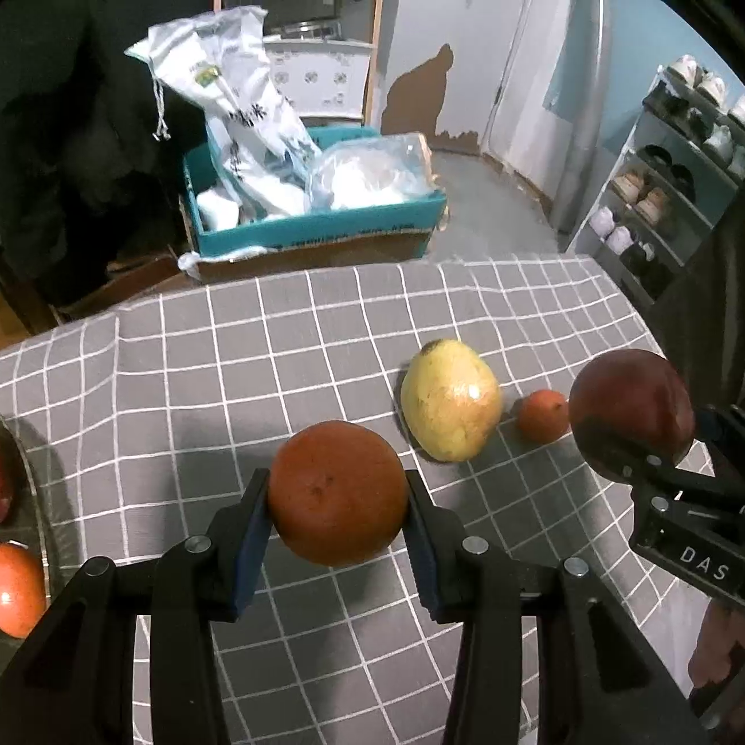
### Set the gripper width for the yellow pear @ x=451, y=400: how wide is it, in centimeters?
It measures about 6.9 centimeters.

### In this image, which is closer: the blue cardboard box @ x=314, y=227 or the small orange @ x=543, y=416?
That would be the small orange.

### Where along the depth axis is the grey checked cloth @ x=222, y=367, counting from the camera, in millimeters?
About 252 millimeters from the camera.

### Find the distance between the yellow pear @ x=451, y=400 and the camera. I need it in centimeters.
Its depth is about 20.5 centimeters.

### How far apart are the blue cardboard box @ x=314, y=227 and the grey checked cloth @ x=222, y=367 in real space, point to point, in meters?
About 0.243 meters.

